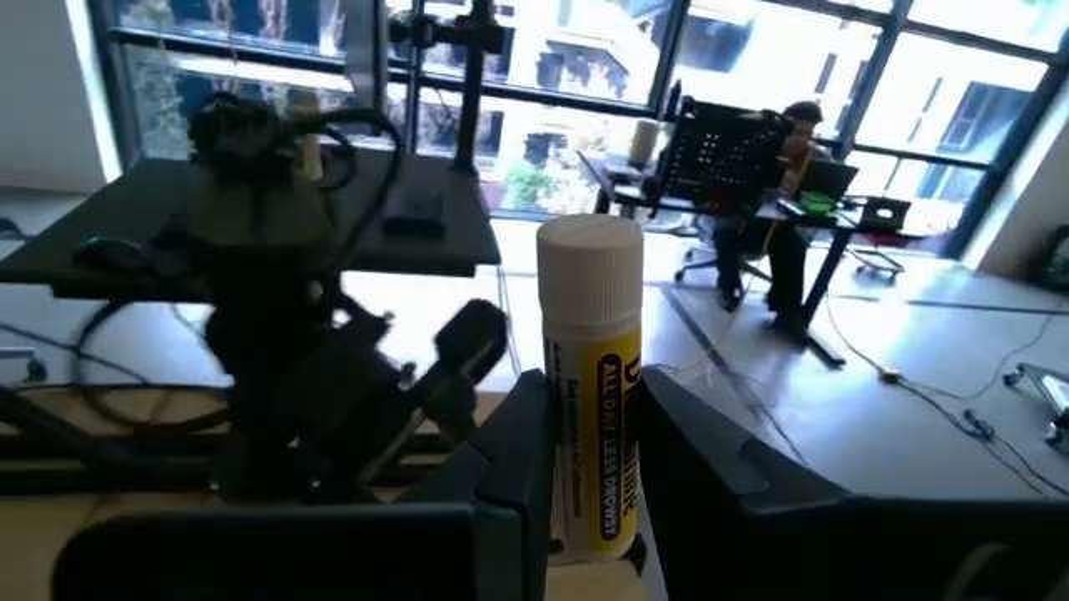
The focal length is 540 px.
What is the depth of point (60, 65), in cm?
272.3
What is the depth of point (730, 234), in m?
3.170
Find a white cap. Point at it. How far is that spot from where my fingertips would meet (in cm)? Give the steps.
Where the fingertips would meet: at (598, 395), depth: about 10.9 cm
White cap: at (588, 242), depth: about 8.7 cm
Ahead = object depth - fingertip depth = 8.7 - 10.9 = -2.2 cm
Right of the fingertips: about -0.4 cm
Down from the fingertips: about -2.8 cm
Straight-line distance = sqrt(ahead^2 + right^2 + down^2) = sqrt((-2.2)^2 + (-0.4)^2 + (-2.8)^2) = 3.6 cm
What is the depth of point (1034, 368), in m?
3.211
